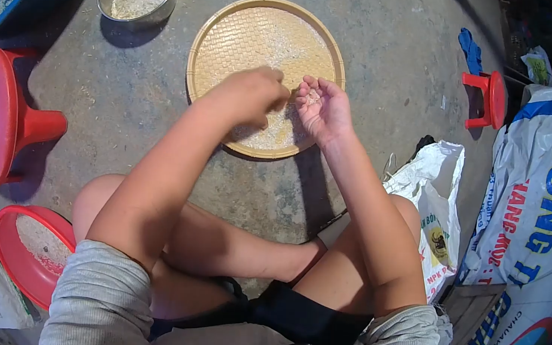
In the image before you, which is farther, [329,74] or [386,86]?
[386,86]

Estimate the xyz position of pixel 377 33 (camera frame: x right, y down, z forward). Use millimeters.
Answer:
(235, -297, 408)

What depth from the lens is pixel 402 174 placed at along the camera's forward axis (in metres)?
0.52

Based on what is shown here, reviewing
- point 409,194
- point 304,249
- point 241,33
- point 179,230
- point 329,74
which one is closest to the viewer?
point 179,230

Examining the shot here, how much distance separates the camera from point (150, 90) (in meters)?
0.30

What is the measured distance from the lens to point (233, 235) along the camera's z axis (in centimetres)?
35.7

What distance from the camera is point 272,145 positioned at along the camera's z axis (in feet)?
1.28

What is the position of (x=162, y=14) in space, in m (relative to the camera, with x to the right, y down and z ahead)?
(-0.172, -0.244, 0.265)

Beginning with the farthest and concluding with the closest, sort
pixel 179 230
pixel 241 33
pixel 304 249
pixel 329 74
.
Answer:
pixel 304 249
pixel 329 74
pixel 241 33
pixel 179 230

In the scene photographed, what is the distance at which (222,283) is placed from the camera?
40.5cm

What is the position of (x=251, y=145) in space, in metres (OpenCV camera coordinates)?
(-0.039, -0.045, 0.375)

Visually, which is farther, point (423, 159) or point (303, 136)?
point (423, 159)

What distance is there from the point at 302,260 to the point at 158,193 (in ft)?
1.03

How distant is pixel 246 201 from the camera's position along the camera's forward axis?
0.42m

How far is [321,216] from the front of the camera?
0.49 meters

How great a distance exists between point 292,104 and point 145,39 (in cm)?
27.0

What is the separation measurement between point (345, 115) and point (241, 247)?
261mm

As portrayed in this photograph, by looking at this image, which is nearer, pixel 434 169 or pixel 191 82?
pixel 191 82

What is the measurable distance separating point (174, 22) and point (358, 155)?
349mm

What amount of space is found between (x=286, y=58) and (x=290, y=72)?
0.081 ft

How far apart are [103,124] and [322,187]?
0.42 meters

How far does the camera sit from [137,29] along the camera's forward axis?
26.6 centimetres

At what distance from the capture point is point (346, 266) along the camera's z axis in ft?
1.12
